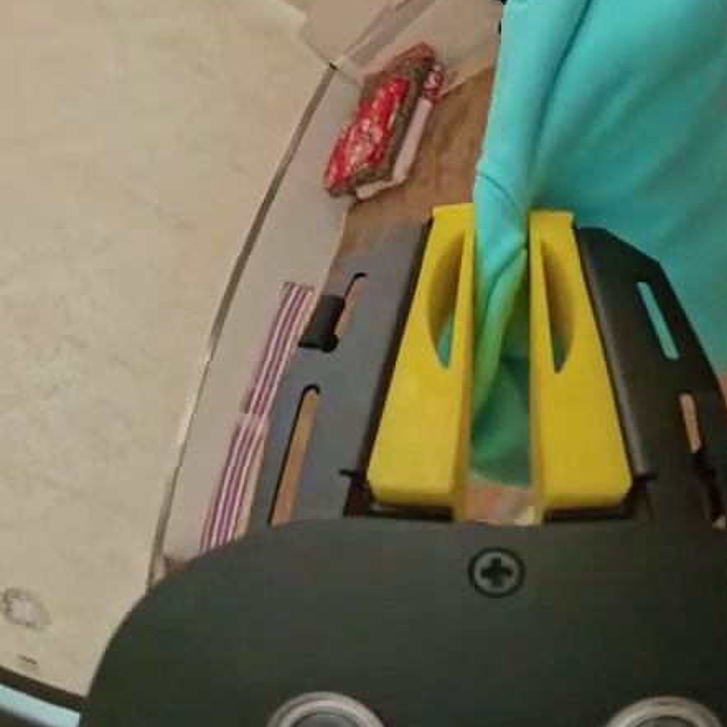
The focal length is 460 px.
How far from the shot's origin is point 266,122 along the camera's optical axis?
81.42 inches

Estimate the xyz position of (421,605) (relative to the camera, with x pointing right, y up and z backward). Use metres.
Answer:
(0.005, -0.030, -0.055)

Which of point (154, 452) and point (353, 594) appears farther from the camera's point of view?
point (154, 452)

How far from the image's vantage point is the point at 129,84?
181.3 centimetres

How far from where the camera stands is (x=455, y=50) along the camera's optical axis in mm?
1609

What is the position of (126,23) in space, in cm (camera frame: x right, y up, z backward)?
(-125.2, 141.5, -170.3)

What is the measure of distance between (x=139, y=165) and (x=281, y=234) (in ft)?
2.472

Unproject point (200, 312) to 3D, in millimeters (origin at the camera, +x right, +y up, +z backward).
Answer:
(-781, 204, -2211)

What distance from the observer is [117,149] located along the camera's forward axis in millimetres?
1891

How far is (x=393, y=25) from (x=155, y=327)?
67.99 inches

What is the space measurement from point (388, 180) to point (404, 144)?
16.8 cm

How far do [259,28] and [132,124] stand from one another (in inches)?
30.40

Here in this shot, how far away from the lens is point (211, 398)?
2.318m

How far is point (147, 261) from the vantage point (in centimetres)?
207.2

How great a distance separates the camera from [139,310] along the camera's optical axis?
211.3 cm

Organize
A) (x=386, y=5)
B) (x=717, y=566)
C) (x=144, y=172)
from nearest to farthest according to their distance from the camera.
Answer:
(x=717, y=566)
(x=386, y=5)
(x=144, y=172)

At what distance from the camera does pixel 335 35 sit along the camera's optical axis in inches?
71.64

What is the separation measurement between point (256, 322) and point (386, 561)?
7.579 feet

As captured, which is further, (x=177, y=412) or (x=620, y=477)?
(x=177, y=412)

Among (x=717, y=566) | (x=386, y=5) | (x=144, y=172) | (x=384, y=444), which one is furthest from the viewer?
(x=144, y=172)

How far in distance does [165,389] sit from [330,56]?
1.803 m

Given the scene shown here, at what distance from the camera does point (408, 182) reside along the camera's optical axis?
1786 millimetres

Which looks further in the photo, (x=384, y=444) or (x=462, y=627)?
(x=384, y=444)
